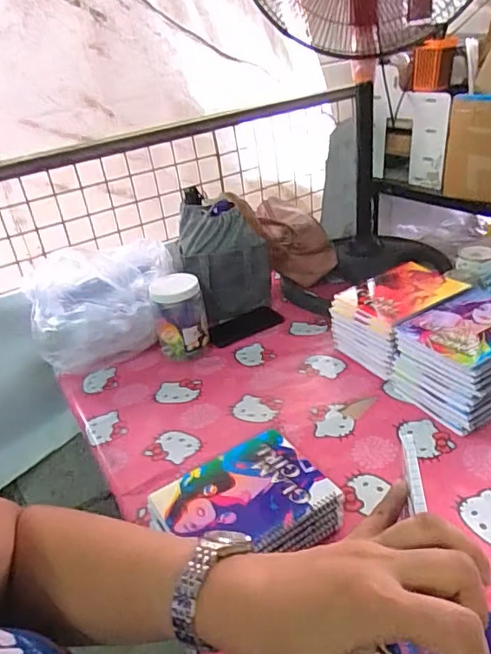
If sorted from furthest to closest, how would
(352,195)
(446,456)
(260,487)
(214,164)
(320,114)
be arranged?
1. (320,114)
2. (352,195)
3. (214,164)
4. (446,456)
5. (260,487)

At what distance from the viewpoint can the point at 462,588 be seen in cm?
24.3

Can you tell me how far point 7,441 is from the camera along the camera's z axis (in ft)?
3.499

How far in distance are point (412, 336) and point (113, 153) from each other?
701mm

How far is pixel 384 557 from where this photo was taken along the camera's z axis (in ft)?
0.830

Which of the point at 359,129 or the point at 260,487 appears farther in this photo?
the point at 359,129

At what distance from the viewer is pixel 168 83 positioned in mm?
1273

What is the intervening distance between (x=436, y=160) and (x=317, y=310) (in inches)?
18.27

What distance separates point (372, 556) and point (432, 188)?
3.760ft

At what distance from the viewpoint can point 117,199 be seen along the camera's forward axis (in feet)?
3.624

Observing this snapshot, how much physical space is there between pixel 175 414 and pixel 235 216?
42.5 cm

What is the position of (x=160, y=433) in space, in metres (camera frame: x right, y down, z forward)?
(-0.141, 0.175, 0.842)

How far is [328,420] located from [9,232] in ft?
2.314

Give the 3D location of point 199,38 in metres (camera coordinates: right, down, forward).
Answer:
(-0.127, -0.789, 1.400)

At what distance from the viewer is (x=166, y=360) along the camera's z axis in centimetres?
101.6

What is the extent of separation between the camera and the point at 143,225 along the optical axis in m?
1.141

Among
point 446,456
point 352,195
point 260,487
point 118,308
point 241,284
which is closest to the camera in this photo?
point 260,487

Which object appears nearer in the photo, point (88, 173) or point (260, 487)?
point (260, 487)

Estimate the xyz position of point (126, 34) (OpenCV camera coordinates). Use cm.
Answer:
(-29.6, -72.6, 126.8)

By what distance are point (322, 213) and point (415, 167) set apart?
0.277 meters

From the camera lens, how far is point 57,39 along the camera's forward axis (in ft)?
3.750

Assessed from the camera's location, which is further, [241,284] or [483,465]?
[241,284]

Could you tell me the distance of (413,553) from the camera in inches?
10.03
